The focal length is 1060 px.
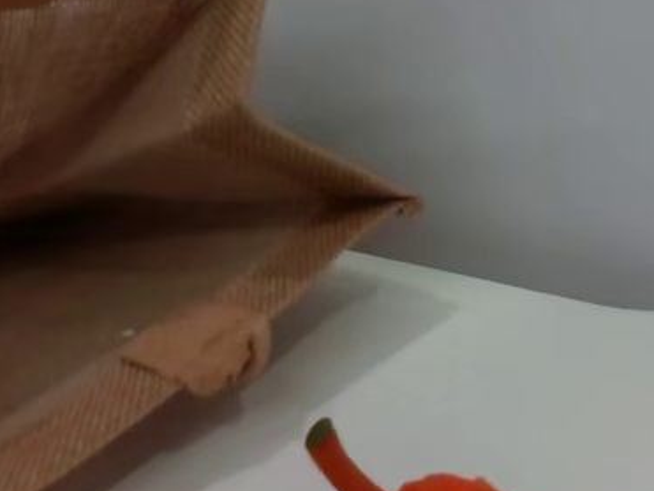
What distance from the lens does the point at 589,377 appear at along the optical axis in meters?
0.34

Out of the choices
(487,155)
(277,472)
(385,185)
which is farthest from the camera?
(487,155)

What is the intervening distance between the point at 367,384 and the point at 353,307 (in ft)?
0.18

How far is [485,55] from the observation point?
1.308ft

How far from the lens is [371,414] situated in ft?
1.07

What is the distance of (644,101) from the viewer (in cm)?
37.0

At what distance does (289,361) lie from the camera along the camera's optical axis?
36.2cm

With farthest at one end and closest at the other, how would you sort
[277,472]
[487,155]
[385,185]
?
[487,155] → [385,185] → [277,472]

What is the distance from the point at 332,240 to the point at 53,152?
0.11m

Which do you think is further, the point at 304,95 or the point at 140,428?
the point at 304,95

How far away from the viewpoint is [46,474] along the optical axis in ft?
0.95

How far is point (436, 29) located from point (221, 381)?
17.0 cm

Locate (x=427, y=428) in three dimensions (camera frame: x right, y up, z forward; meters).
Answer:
(0.029, -0.053, 0.319)

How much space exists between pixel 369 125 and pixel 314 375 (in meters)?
0.13

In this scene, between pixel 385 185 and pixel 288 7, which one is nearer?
pixel 385 185

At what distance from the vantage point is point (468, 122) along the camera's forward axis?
41.6cm

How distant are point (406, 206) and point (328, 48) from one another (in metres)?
0.10

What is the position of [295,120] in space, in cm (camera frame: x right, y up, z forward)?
(-1.4, 5.6, 47.1)

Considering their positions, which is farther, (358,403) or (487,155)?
(487,155)

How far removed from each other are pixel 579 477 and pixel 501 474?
0.02 meters

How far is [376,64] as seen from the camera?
43.0cm

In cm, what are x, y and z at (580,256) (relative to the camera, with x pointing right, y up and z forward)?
(9.6, -0.4, 41.0)

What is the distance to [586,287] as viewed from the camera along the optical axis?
413 millimetres
